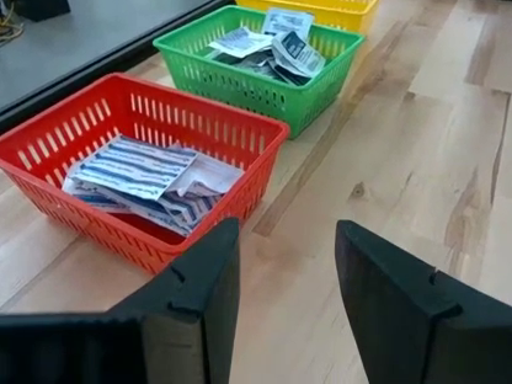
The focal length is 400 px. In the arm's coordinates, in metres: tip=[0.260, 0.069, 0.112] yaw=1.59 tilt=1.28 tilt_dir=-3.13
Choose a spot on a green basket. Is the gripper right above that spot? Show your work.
Green basket: at (284, 101)
Going straight down, the gripper lands: below the picture
Gap right in the picture ≈ 0.013 m
Gap up in the picture ≈ 0.198 m
Picture right, in the arm's axes = (cos(yaw), sin(yaw)) = (cos(1.59), sin(1.59)) = (-0.019, 1.000)
Picture up, in the arm's axes = (-sin(yaw), cos(yaw)) = (-1.000, -0.019)
Move = gap right * picture right + gap up * picture up = 0.013 * (-0.019, 1.000) + 0.198 * (-1.000, -0.019) = (-0.198, 0.009) m
Goal = tip + move = (0.260, 0.069) + (-0.198, 0.009) = (0.062, 0.078) m
Distance to move = sqrt((-0.198)^2 + 0.009^2) = 0.198 m
Lined up (within 0.02 m)? 0.198 >= 0.02, so no
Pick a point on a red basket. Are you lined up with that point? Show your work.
Red basket: at (126, 106)
Going straight down, the gripper lands: below the picture
Gap right in the picture ≈ -0.108 m
Gap up in the picture ≈ 0.194 m
Picture right, in the arm's axes = (cos(yaw), sin(yaw)) = (cos(1.59), sin(1.59)) = (-0.019, 1.000)
Picture up, in the arm's axes = (-sin(yaw), cos(yaw)) = (-1.000, -0.019)
Move = gap right * picture right + gap up * picture up = -0.108 * (-0.019, 1.000) + 0.194 * (-1.000, -0.019) = (-0.192, -0.112) m
Goal = tip + move = (0.260, 0.069) + (-0.192, -0.112) = (0.068, -0.043) m
Distance to move = sqrt((-0.192)^2 + (-0.112)^2) = 0.222 m
Lined up (within 0.02 m)? 0.222 >= 0.02, so no
